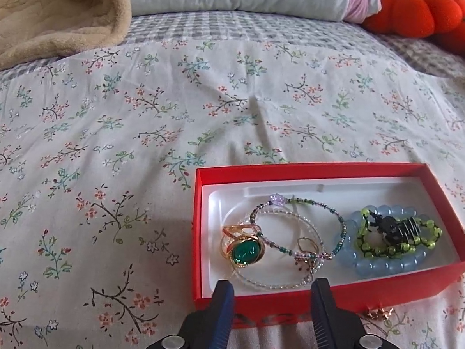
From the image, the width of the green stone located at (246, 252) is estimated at 1.7 cm.
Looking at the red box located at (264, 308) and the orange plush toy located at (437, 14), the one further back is the orange plush toy.
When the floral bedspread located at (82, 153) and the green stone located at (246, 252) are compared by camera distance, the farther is the floral bedspread.
